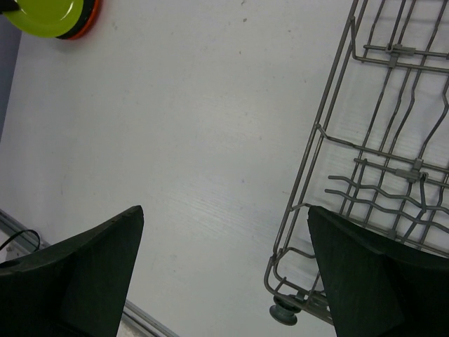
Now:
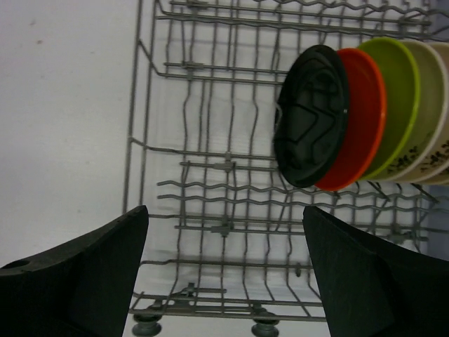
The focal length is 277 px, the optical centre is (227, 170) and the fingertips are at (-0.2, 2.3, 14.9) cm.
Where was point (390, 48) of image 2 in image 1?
out of view
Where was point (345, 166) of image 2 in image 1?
out of view
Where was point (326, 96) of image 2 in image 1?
out of view
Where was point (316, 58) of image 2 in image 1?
out of view
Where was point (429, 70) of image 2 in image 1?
out of view
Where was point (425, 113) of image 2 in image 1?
out of view
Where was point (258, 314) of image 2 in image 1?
out of view
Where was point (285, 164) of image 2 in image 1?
out of view
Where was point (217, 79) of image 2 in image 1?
[427, 69]
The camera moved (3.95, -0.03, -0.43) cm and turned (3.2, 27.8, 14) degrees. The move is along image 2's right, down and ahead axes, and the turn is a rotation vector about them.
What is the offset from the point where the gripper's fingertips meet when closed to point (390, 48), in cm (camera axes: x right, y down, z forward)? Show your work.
Same point in image 1: out of view, so can't triangulate
Estimated depth ~ 25.7 cm
Right of the camera ~ 15.3 cm
Down from the camera ~ -11.5 cm
Offset = (right, down, depth) - fingertips = (15.3, -11.5, 25.7) - (-0.2, 2.3, 14.9) = (15.5, -13.8, 10.8) cm
Between the fingers? no
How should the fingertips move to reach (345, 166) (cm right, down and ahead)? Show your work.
Same point in image 1: out of view, so can't triangulate
Estimated depth ~ 26.7 cm
Right of the camera = (x - centre x) * depth / focal length = (345 - 227) * 26.7 / 277 = 11.4 cm
Down from the camera = (y - centre y) * depth / focal length = (166 - 170) * 26.7 / 277 = -0.4 cm
Offset = (right, down, depth) - fingertips = (11.4, -0.4, 26.7) - (-0.2, 2.3, 14.9) = (11.6, -2.7, 11.8) cm
Between the fingers? no
